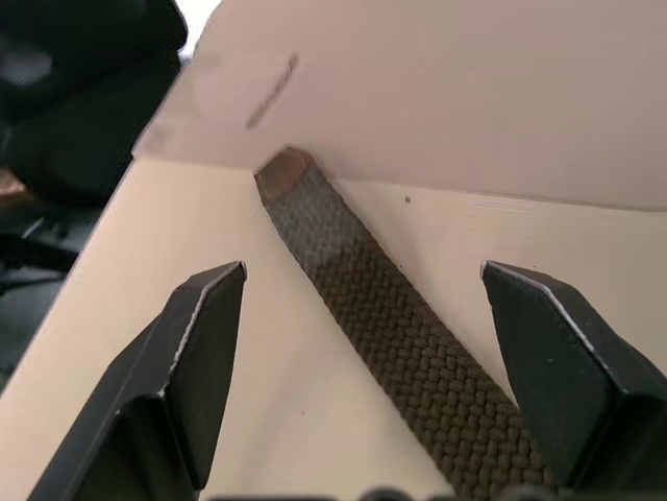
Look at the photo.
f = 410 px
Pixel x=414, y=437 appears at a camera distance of 13.7 centimeters.
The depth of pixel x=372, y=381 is 15.2 centimeters.
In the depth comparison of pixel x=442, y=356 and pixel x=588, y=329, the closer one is pixel x=588, y=329.
